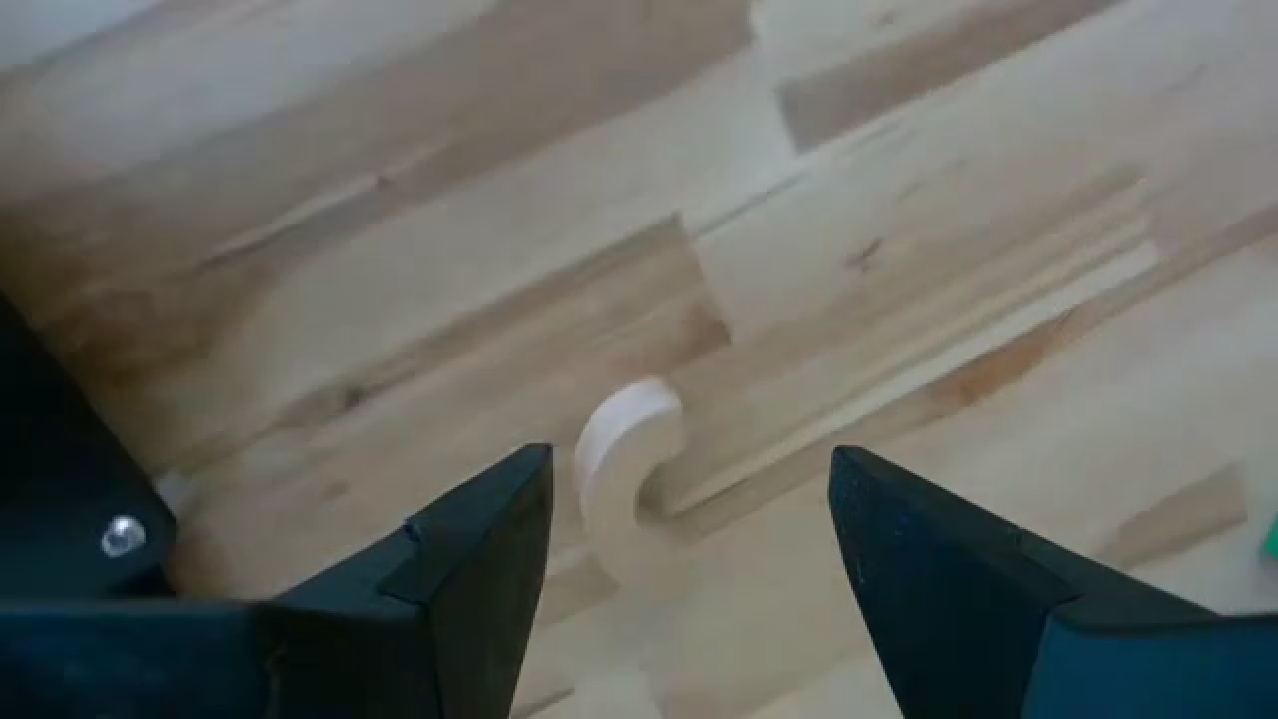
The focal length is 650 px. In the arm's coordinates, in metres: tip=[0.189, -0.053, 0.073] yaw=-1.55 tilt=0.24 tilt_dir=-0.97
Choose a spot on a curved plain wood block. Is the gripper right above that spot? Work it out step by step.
Curved plain wood block: pixel (632, 440)
Where the gripper would land: (616, 363)
Offset right in the image ≈ 0.000 m
Offset up in the image ≈ -0.015 m
Image right, in the arm's axes = (cos(yaw), sin(yaw)) = (cos(-1.55), sin(-1.55)) = (0.021, -1.000)
Image up, in the arm's axes = (-sin(yaw), cos(yaw)) = (1.000, 0.021)
Move = offset right * image right + offset up * image up = 0.000 * (0.021, -1.000) + (-0.015) * (1.000, 0.021) = (-0.015, 0.000) m
New position = tip + move = (0.189, -0.053) + (-0.015, 0.000) = (0.174, -0.053) m
Length of the move = sqrt((-0.015)^2 + 0.000^2) = 0.015 m
Lined up (within 0.02 m)? 0.015 < 0.02, so yes
